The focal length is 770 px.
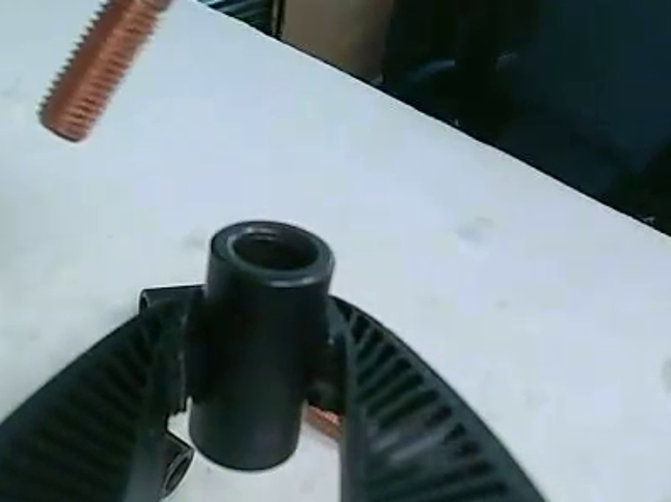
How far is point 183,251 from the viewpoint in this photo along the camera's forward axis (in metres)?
0.329

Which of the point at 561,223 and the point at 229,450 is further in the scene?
the point at 561,223

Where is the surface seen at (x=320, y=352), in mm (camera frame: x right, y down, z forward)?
(-3, 16, 125)

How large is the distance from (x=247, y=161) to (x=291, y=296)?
0.948ft

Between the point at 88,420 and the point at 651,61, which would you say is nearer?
the point at 88,420

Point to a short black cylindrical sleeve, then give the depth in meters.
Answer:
(266,357), 0.120 meters

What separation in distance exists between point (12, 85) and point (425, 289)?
24.6 centimetres

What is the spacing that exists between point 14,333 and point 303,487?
115mm

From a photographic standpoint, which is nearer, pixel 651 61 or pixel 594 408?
pixel 594 408

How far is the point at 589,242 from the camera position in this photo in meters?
0.414

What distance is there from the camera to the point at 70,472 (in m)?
0.090

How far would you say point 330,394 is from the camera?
0.407 feet

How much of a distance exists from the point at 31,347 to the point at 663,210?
0.364 metres

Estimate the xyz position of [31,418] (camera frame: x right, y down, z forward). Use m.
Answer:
(-0.039, 0.022, 0.098)

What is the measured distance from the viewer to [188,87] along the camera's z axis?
1.462 feet

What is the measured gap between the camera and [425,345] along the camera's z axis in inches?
12.55

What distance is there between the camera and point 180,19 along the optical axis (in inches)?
20.49

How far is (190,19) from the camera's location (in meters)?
0.524
